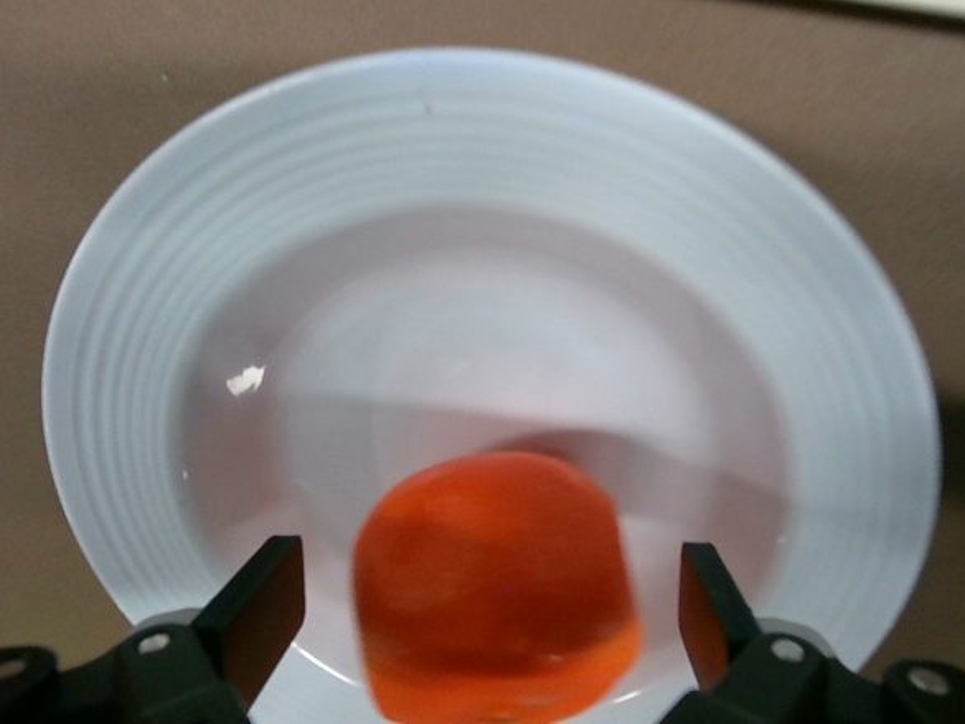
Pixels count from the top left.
Q: How far are the tips of the gripper jaws from the plate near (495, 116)? Roughly is fine.
A: 11 cm
Q: In a straight line, how far is the orange from the fingertips? Roughly is fine.
A: 3 cm
